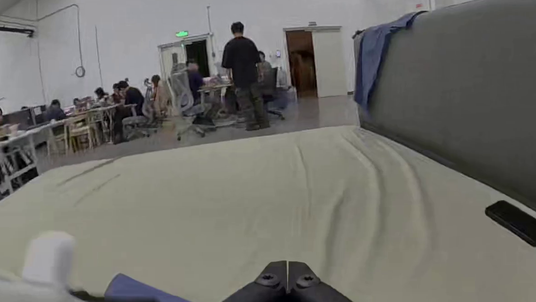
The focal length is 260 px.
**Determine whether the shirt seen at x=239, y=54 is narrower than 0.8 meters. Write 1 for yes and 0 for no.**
1

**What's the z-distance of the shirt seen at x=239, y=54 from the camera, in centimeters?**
around 351.4 centimeters

